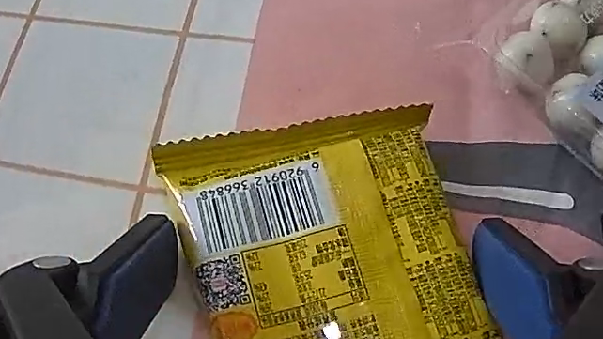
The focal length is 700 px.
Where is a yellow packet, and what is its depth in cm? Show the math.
Pixel: (320, 242)
Edge pixels: (210, 321), (466, 254)
Size in the image = sqrt((466 - 210)^2 + (321 - 254)^2) = 265 px
Real size ≈ 5.6 cm
Depth = focal length * real size / size in the image = 700 * 5.6 / 265 = 14.8 cm
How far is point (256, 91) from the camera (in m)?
0.18
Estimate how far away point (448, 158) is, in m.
0.18
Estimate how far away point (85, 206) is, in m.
0.17
